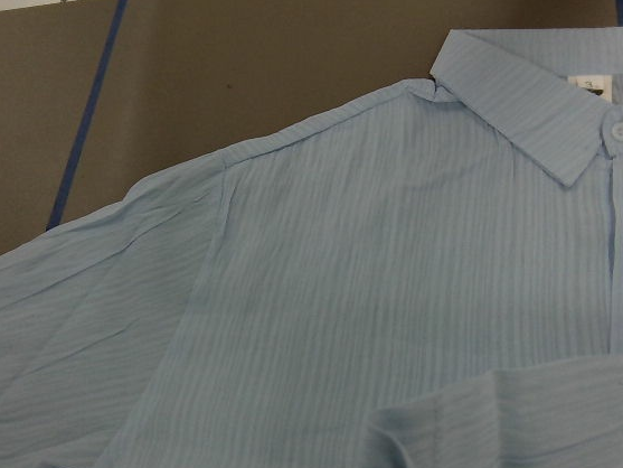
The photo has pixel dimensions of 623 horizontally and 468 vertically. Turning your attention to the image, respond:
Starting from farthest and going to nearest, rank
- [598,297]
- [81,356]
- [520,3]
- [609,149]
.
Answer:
[520,3] → [81,356] → [609,149] → [598,297]

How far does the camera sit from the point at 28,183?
0.407 meters

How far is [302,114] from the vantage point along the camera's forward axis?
371 mm

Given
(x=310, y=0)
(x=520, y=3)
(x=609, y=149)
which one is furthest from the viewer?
(x=310, y=0)

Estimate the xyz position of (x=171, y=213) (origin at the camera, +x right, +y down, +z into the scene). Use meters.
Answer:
(-0.097, -0.014, 0.362)

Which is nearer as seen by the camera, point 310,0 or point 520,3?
point 520,3

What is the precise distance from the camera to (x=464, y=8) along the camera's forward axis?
1.233 feet

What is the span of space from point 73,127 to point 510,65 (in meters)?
0.335

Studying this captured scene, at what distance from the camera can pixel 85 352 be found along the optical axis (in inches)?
13.11

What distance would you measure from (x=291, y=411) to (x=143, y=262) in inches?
5.65

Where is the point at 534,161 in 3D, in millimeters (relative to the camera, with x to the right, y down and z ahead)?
(136, -44, 314)

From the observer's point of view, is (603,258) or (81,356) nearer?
(603,258)

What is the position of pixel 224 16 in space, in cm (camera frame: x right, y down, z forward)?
(-7.2, -18.1, 43.3)

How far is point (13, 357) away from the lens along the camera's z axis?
343 mm

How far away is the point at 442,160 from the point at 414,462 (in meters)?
0.199

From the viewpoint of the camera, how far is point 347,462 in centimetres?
26.8

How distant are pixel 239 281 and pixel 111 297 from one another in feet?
0.296

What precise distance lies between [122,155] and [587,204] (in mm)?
322

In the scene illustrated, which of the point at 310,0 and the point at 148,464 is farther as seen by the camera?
the point at 310,0

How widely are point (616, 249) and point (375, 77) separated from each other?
0.193 m

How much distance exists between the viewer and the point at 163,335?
1.066 ft

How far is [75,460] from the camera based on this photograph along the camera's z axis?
0.999 feet

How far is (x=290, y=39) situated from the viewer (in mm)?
404
